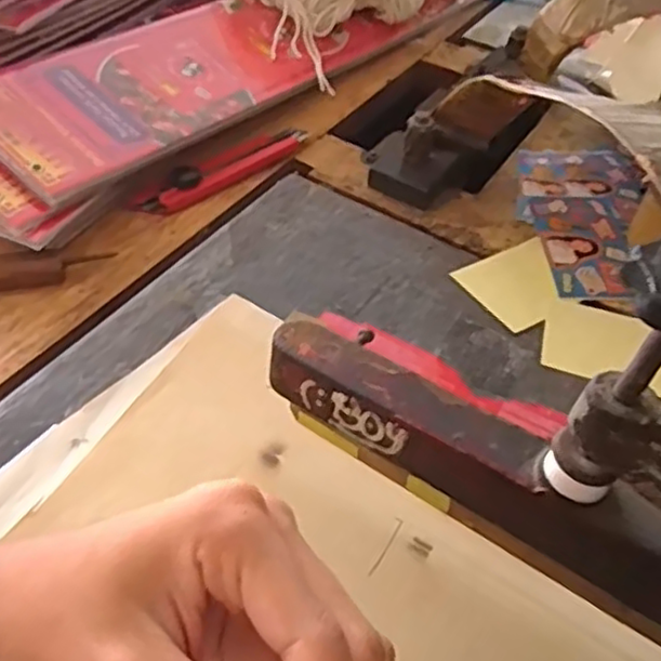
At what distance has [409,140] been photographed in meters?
0.51

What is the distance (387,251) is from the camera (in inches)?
18.52

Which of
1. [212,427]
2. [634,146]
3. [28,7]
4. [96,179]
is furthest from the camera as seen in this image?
[28,7]

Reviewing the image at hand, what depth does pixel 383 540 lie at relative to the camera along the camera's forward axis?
1.081 feet

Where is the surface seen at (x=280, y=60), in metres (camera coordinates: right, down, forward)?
(-0.040, -0.214, 0.568)

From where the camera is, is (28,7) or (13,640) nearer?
(13,640)

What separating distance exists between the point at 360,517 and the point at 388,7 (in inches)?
18.22

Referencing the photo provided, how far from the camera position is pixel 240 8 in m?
0.59

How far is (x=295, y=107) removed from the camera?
561 millimetres

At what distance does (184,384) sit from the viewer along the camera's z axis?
0.38 metres

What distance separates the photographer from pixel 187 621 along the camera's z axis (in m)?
0.19

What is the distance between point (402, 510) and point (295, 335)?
0.10 meters

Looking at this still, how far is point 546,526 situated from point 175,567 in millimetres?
143

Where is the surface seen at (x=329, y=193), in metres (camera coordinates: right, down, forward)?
(-0.001, -0.098, 0.512)

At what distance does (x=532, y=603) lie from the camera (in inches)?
12.58

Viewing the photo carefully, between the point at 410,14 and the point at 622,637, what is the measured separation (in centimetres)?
52.2

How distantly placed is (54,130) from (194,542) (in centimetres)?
33.8

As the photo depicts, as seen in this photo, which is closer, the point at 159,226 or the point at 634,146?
the point at 634,146

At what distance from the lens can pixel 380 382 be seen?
285 mm

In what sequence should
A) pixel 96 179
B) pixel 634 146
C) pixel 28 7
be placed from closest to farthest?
pixel 634 146 < pixel 96 179 < pixel 28 7

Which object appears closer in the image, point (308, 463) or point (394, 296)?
point (308, 463)

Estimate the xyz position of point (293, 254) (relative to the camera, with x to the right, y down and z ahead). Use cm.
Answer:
(-2.4, -4.9, 46.2)
